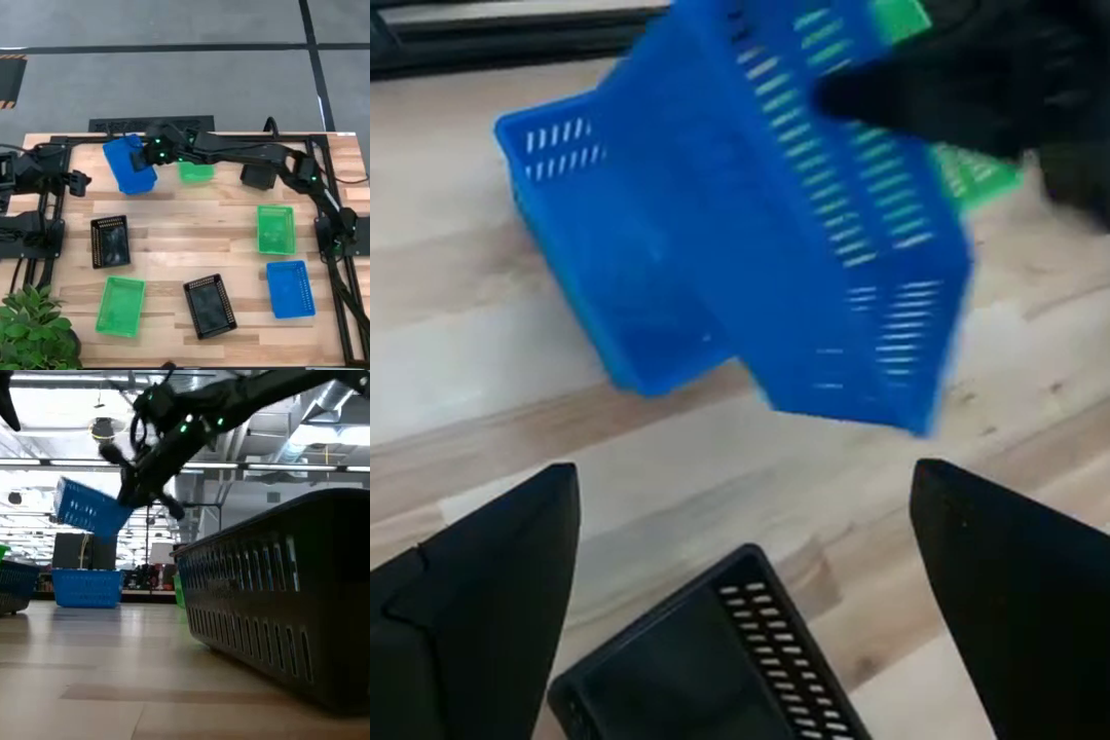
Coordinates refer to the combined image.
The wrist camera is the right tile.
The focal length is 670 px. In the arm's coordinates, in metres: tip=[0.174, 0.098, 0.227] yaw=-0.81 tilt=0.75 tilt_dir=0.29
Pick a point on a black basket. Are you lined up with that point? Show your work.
Black basket: at (709, 669)
Where the gripper would land, going straight down: (515, 555)
Offset right in the image: about 0.102 m
Offset up in the image: about -0.055 m
Image right, in the arm's axes = (cos(yaw), sin(yaw)) = (cos(-0.81), sin(-0.81)) = (0.689, -0.724)
Image up, in the arm's axes = (-sin(yaw), cos(yaw)) = (0.724, 0.689)
Move = offset right * image right + offset up * image up = 0.102 * (0.689, -0.724) + (-0.055) * (0.724, 0.689) = (0.030, -0.112) m
New position = tip + move = (0.174, 0.098) + (0.030, -0.112) = (0.204, -0.014) m
Distance to move = sqrt(0.030^2 + (-0.112)^2) = 0.116 m
Lined up (within 0.02 m)? 0.116 >= 0.02, so no
